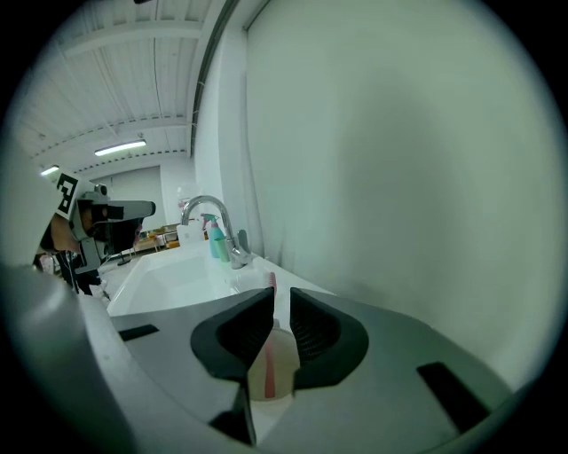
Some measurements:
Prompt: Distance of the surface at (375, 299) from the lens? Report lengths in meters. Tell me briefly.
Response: Maybe 0.283 meters.

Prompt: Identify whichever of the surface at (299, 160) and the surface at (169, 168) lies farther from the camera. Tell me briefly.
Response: It's the surface at (169, 168).

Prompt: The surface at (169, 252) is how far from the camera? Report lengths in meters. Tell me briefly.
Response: It's about 0.685 meters away.

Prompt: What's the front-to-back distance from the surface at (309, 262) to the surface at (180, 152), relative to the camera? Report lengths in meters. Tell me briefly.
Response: by 3.120 meters

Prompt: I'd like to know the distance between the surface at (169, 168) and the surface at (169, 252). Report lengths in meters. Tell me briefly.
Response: The distance is about 4.649 meters.

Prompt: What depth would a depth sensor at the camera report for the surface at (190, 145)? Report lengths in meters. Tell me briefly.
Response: Approximately 3.057 meters.

